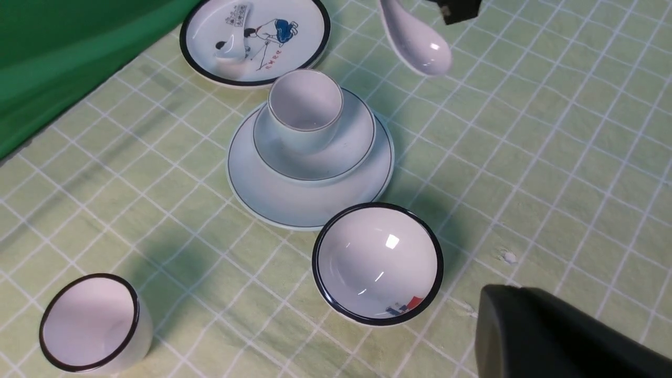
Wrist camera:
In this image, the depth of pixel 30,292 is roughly 455 mm.
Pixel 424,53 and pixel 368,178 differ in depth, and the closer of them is pixel 424,53.
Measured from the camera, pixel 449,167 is 511 mm away.
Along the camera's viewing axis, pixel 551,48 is 594 mm out.
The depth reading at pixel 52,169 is 524 mm.
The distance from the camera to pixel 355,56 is 596 mm.
